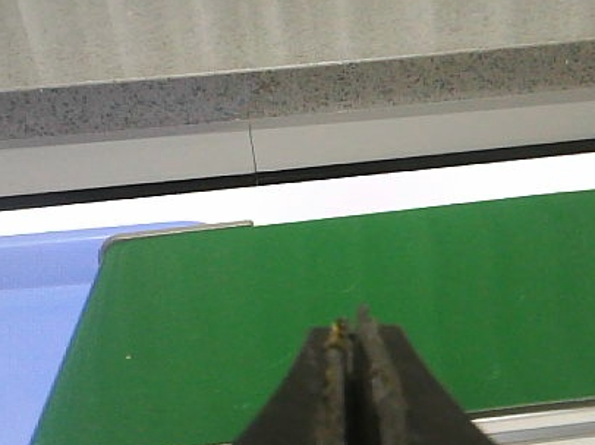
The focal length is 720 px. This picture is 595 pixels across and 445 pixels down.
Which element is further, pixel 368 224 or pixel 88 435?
pixel 368 224

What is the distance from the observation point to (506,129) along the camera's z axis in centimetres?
55.7

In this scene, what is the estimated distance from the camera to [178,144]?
55.4 cm

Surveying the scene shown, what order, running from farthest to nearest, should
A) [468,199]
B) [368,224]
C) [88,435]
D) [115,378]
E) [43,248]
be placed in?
1. [468,199]
2. [43,248]
3. [368,224]
4. [115,378]
5. [88,435]

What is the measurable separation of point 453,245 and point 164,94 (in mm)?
275

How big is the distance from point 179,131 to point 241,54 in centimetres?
7.5

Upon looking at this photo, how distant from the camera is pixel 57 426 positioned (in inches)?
10.32

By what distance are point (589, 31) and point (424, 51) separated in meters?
0.13

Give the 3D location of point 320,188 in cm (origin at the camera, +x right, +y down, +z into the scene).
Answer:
(1.7, -2.6, 55.0)

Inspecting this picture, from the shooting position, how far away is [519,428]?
0.24 m

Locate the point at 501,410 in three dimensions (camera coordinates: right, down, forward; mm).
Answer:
(70, 64, 244)

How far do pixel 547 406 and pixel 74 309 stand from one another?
29.2cm

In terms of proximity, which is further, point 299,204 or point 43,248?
point 299,204

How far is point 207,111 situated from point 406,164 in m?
0.16

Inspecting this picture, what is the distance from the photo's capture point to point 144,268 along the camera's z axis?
13.70 inches

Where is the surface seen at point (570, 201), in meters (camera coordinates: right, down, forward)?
(0.139, -0.011, 0.361)

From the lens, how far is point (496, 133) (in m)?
0.56

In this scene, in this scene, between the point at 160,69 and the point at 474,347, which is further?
the point at 160,69

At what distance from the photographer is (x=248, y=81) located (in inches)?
20.63

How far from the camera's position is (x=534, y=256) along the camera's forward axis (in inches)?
12.67

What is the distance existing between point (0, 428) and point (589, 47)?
0.45 m

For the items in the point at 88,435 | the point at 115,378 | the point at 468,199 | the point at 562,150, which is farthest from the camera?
the point at 562,150

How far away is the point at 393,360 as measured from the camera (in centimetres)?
9.8
